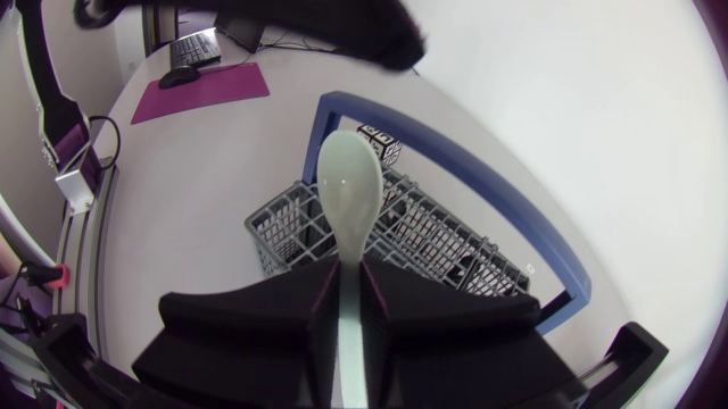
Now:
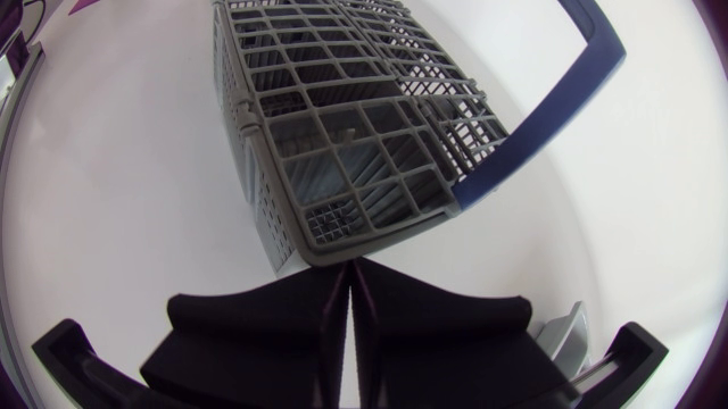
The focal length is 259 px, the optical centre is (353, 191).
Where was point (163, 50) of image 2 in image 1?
[261, 200]
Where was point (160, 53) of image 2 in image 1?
[260, 203]
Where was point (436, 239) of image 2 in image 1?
hidden
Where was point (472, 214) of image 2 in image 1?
hidden
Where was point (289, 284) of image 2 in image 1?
on the gripper
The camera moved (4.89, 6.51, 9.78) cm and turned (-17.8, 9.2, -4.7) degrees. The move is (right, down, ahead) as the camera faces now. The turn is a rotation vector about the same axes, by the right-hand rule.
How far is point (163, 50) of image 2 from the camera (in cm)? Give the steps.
Same point in image 1: (261, 200)
Lens distortion: too large to triangulate
Depth ≈ 21.2 cm
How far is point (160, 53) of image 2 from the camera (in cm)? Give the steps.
Same point in image 1: (260, 203)
Lens distortion: too large to triangulate
Depth ≈ 20.9 cm
